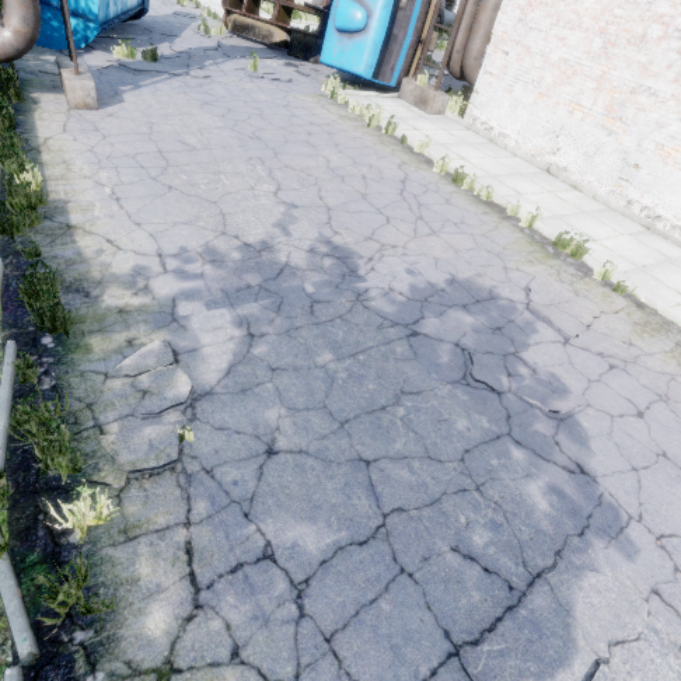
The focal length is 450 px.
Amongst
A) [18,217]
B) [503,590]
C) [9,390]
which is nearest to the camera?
[503,590]

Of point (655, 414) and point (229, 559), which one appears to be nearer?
point (229, 559)

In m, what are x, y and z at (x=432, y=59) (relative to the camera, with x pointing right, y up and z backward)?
(4.03, 12.48, -19.91)

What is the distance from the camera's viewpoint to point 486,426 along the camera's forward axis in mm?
4971

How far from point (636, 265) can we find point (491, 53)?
25.9 ft

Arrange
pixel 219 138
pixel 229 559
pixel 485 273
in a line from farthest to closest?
1. pixel 219 138
2. pixel 485 273
3. pixel 229 559

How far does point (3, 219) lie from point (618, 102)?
12.3 metres

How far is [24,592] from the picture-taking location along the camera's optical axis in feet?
9.85

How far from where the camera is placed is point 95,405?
164 inches

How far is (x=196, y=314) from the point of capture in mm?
5360

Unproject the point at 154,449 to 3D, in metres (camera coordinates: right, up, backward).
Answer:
(-1.65, -0.96, -3.91)

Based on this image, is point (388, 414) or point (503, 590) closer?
point (503, 590)

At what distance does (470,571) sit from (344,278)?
13.3 ft

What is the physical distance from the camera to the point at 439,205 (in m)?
9.09

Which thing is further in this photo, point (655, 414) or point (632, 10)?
point (632, 10)

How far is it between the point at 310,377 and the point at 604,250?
709 centimetres

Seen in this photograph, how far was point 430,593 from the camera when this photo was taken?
3.58 meters

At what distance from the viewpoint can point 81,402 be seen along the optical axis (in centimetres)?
412

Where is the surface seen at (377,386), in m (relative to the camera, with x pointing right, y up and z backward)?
(0.41, -0.51, -5.09)

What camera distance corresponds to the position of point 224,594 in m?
3.26

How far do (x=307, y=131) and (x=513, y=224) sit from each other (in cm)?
547

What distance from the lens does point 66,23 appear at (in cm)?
925

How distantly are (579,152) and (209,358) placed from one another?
10834 mm
